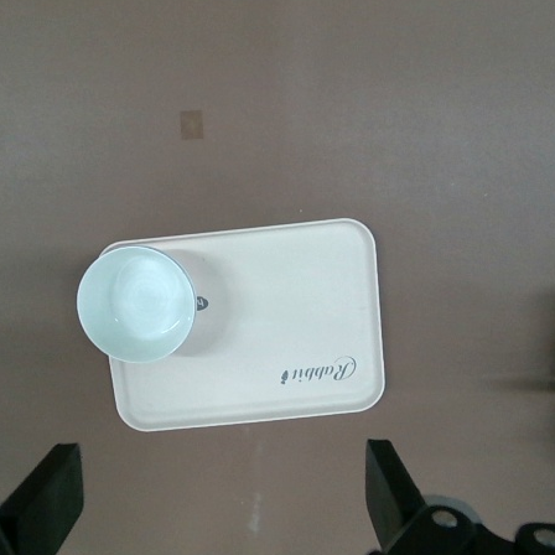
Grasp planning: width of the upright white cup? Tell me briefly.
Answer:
roughly 11.7 centimeters
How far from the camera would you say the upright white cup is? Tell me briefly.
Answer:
Around 52.1 centimeters.
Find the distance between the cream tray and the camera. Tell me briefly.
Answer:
Somewhere near 53.9 centimeters.
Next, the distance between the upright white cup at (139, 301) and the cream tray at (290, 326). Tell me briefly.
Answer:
My estimate is 16.9 centimeters.
